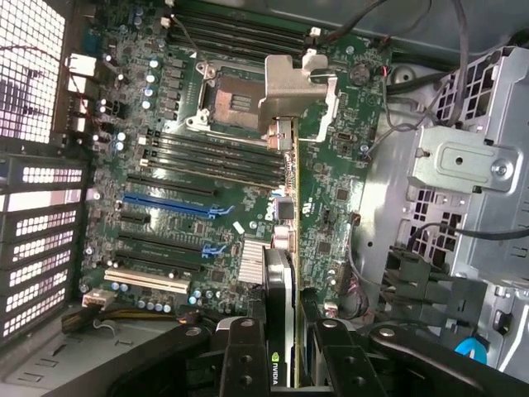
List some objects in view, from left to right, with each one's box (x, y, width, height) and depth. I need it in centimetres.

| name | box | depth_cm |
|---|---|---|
| black cable | [61, 304, 41, 30] | 27.9 |
| green computer motherboard | [80, 1, 309, 314] | 33.6 |
| silver heatsink | [238, 239, 31, 46] | 34.3 |
| black cable | [325, 0, 63, 43] | 28.2 |
| black cable | [338, 289, 31, 32] | 35.1 |
| black cable | [355, 319, 76, 17] | 27.6 |
| black cable | [365, 76, 84, 79] | 35.5 |
| black cable | [387, 72, 61, 23] | 34.9 |
| black cable | [407, 222, 122, 29] | 24.4 |
| black cable | [447, 0, 22, 127] | 25.9 |

